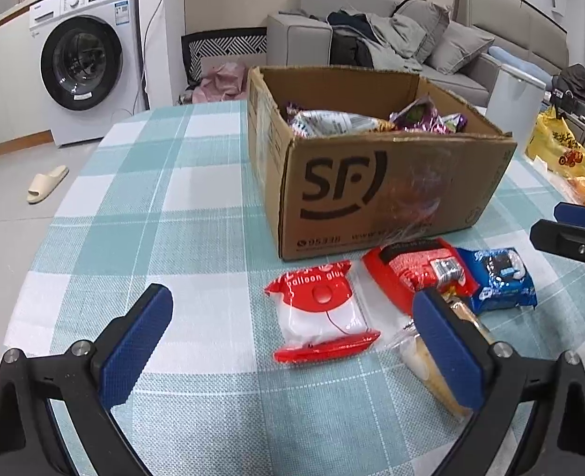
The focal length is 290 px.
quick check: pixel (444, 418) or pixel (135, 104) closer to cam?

pixel (444, 418)

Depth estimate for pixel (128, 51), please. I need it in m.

1.137m

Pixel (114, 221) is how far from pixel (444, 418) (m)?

0.360m

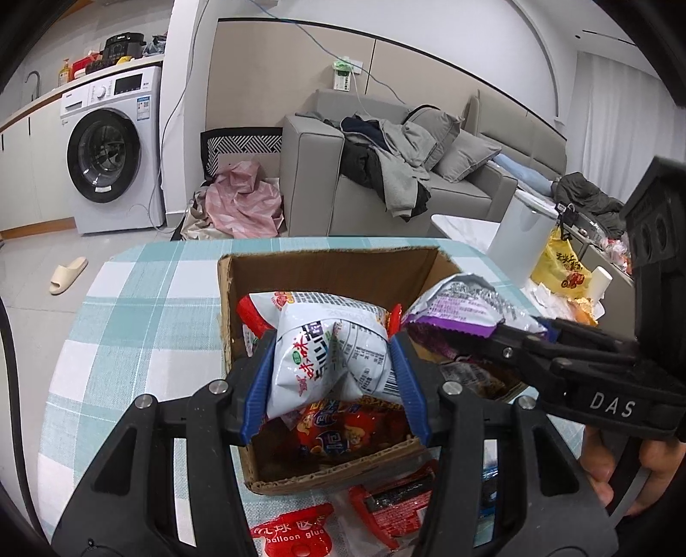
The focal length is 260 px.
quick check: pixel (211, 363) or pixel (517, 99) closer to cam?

pixel (211, 363)

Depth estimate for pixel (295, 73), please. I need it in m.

1.754m

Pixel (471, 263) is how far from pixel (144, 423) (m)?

0.583m

